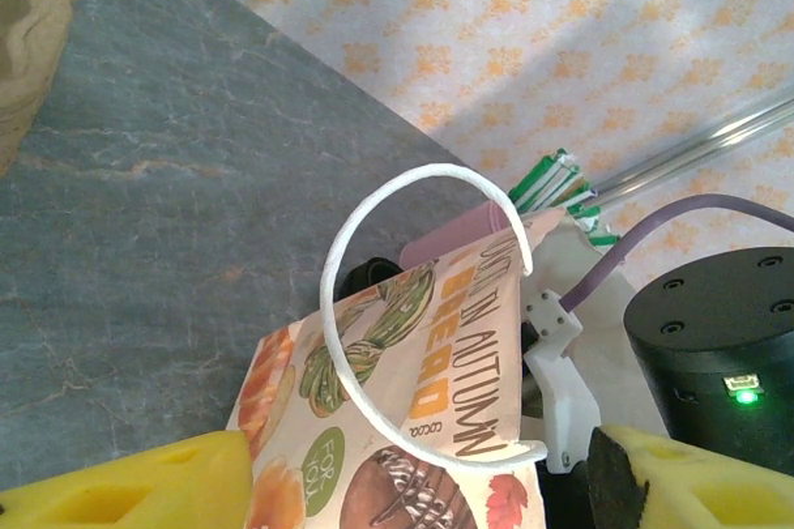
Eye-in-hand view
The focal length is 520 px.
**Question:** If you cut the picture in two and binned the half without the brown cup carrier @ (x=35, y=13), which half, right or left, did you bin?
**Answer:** right

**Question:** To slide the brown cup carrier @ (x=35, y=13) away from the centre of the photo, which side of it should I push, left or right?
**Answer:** right

